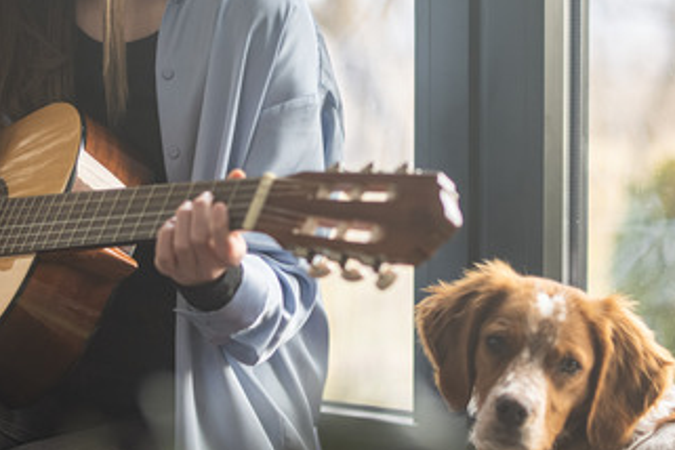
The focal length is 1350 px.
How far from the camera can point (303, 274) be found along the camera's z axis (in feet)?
4.31

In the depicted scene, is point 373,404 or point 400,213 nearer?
point 400,213

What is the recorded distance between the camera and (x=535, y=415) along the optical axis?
122 centimetres

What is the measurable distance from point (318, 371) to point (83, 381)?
0.26 m

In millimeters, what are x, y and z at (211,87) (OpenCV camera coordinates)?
(-126, -138, 1342)

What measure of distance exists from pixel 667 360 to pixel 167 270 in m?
0.46

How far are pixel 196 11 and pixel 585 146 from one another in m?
0.45

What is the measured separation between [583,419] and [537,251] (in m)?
0.28

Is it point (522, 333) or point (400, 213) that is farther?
point (522, 333)

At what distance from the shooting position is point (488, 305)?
4.20ft

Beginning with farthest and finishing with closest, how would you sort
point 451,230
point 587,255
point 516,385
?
point 587,255
point 516,385
point 451,230

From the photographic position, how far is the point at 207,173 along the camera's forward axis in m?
1.33

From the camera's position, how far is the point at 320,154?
1.34 m

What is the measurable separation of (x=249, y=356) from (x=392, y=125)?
0.42 meters

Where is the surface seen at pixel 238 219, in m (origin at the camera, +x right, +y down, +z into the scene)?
(-0.08, 0.00, 1.08)

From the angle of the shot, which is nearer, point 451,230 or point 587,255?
point 451,230

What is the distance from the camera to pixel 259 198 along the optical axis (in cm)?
106

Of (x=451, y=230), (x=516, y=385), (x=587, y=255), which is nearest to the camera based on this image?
(x=451, y=230)

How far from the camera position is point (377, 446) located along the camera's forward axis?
160 centimetres

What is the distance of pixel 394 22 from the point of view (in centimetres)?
161

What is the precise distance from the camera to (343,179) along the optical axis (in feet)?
3.36

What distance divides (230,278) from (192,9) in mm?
338

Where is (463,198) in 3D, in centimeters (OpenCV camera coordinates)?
(14, -3, 153)
